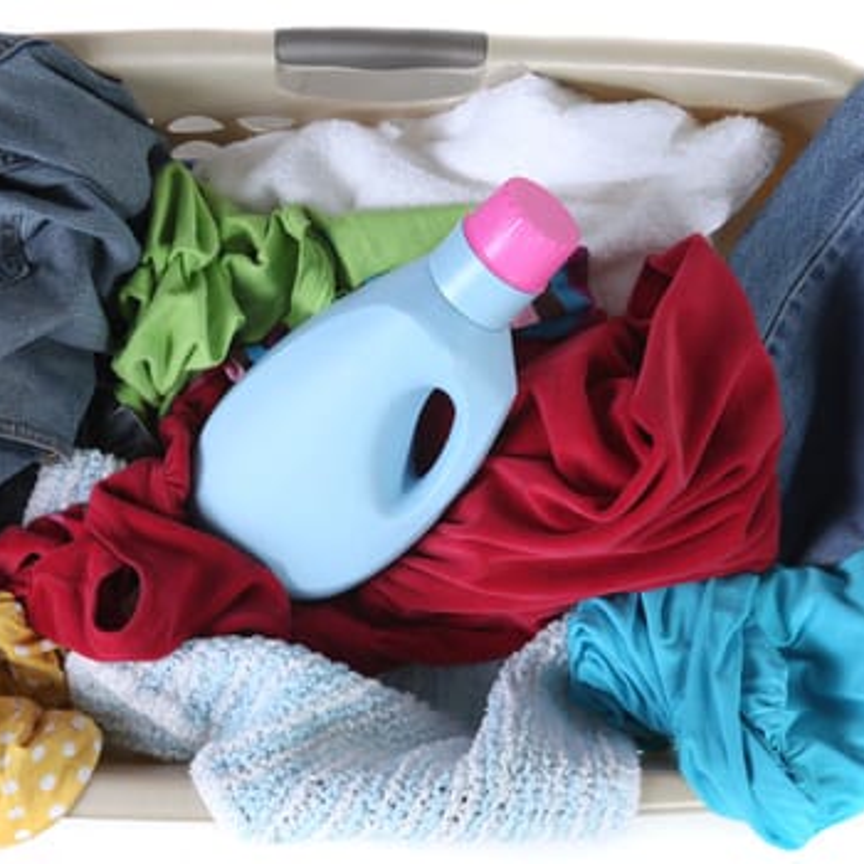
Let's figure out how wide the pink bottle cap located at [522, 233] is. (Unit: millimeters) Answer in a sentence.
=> The breadth of the pink bottle cap located at [522, 233] is about 48 mm.
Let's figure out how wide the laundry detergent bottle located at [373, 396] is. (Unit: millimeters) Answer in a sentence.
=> The breadth of the laundry detergent bottle located at [373, 396] is about 117 mm.
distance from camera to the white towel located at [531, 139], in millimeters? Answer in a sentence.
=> Relative to the camera, the white towel located at [531, 139] sits at a depth of 1189 mm.
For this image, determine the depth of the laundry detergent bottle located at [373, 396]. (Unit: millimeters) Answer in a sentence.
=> The distance between the lens and the laundry detergent bottle located at [373, 396] is 1058 mm.
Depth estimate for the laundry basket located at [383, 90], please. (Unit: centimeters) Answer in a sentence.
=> The laundry basket located at [383, 90] appears at a camera distance of 122.1 cm.
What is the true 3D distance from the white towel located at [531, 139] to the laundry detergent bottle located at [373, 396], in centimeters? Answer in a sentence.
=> The real-world distance between the white towel located at [531, 139] and the laundry detergent bottle located at [373, 396] is approximately 21.8 cm.
